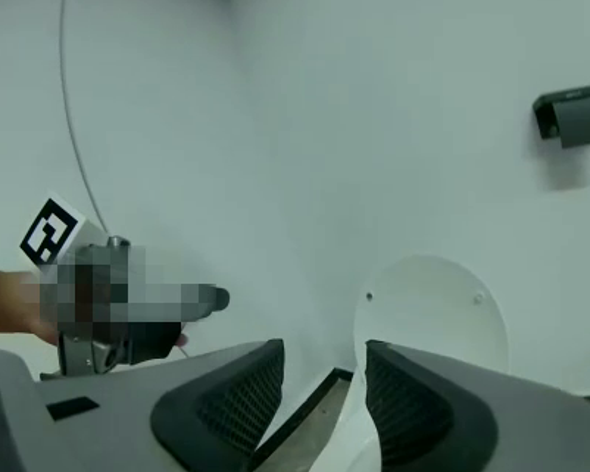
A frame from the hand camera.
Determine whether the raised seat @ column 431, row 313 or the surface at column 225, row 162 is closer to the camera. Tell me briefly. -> Should be the raised seat @ column 431, row 313.
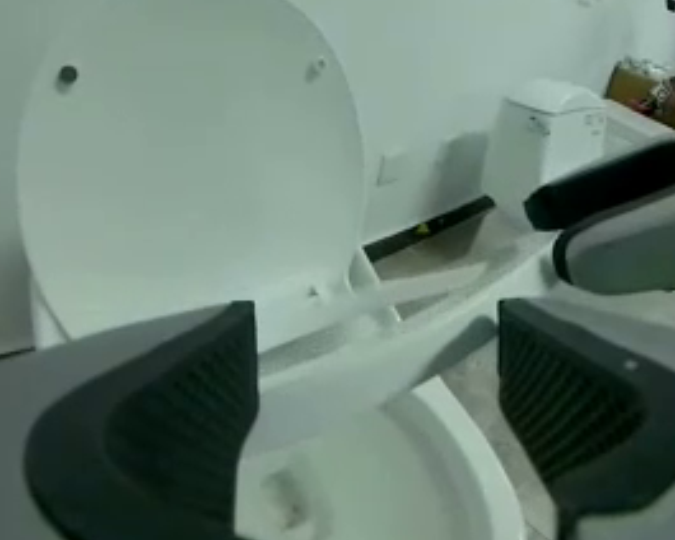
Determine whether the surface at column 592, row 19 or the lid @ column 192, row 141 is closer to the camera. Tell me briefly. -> Should be the lid @ column 192, row 141.
